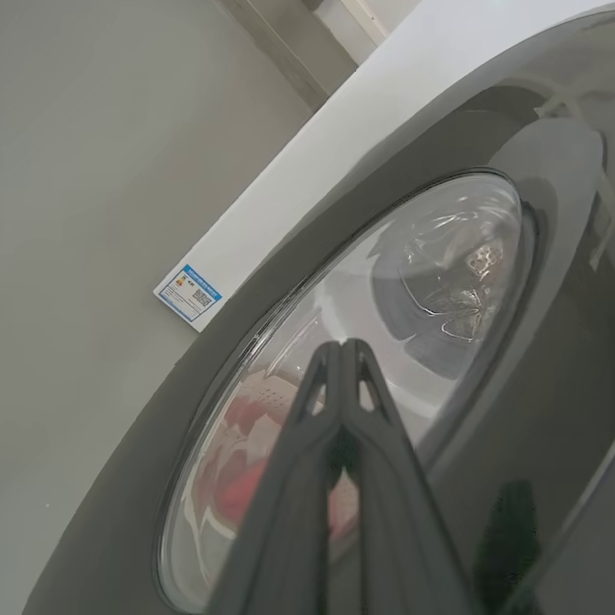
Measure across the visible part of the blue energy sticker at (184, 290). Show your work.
Physical size ≈ 6.8 cm
Edge pixels: (172, 278), (204, 310)
Apparent size = √((204 − 172)² + (310 − 278)²) = 45 px
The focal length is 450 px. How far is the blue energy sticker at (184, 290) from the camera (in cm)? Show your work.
Distance = focal length × physical size / apparent size = 450 × 6.8 / 45 = 68.0 cm
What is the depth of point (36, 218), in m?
0.59
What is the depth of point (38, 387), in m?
0.52
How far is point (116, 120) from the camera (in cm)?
71.5
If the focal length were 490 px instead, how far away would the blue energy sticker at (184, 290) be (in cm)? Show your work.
Distance = focal length × physical size / apparent size = 490 × 6.8 / 45 = 74.0 cm
